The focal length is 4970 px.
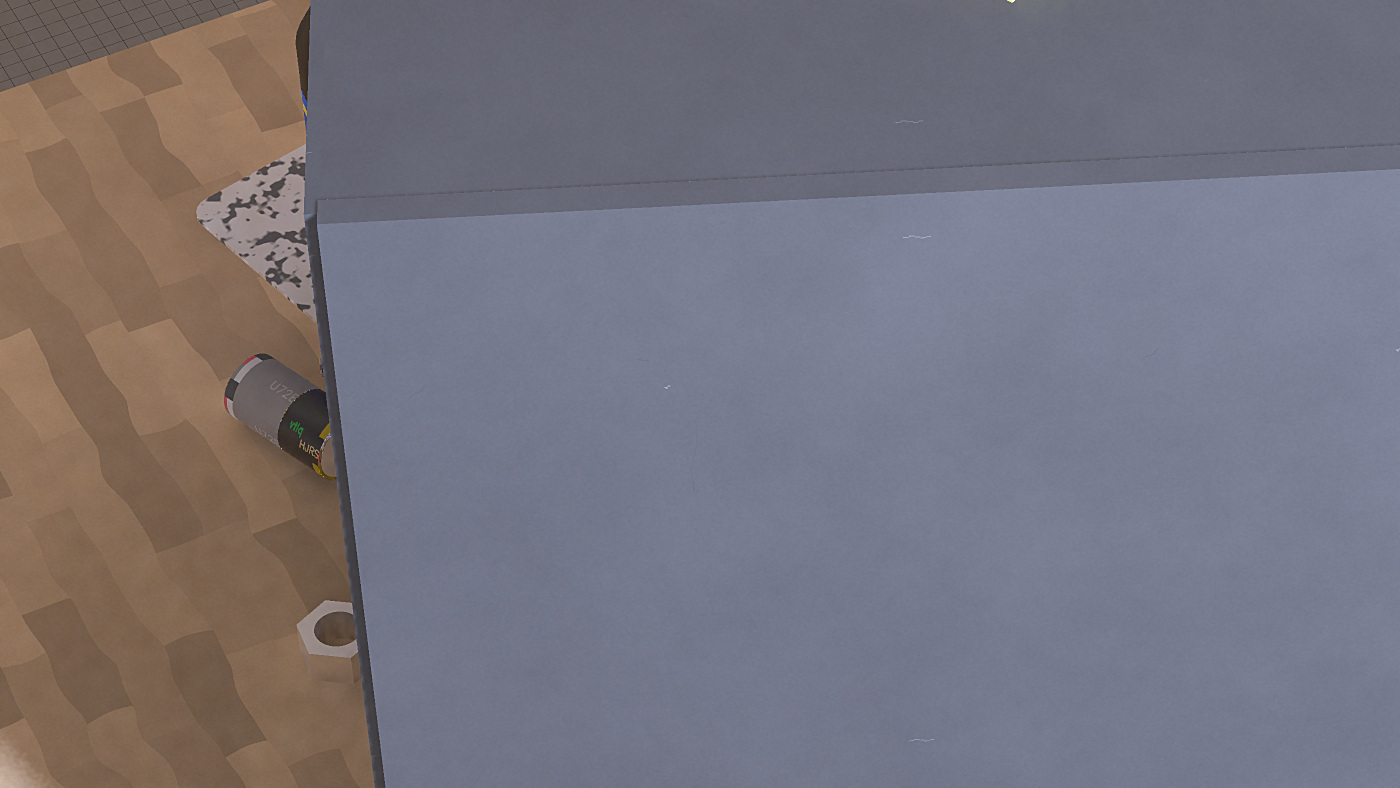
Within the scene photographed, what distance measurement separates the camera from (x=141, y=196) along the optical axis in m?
1.908

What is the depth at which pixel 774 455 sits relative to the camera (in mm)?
1320

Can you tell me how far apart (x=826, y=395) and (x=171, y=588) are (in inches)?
19.98

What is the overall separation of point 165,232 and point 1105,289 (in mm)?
685

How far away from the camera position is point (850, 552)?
1.347 metres

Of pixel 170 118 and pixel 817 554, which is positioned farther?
pixel 170 118

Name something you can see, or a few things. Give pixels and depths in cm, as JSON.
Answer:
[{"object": "battery", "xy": [283, 410], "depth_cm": 178.7}]

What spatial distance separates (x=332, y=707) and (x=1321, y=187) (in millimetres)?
559

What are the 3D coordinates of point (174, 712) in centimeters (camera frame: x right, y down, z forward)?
(-18.1, 11.0, 171.4)

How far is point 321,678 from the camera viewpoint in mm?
1721

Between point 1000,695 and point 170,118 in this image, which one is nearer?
point 1000,695

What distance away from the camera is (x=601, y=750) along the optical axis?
4.589 ft

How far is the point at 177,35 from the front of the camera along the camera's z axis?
1977 millimetres

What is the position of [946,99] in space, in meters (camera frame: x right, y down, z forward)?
(0.064, -0.076, 1.283)

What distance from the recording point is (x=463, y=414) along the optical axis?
1305 mm

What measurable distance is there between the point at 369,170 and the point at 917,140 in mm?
140

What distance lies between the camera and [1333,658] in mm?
1383

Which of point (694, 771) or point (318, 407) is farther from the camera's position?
point (318, 407)
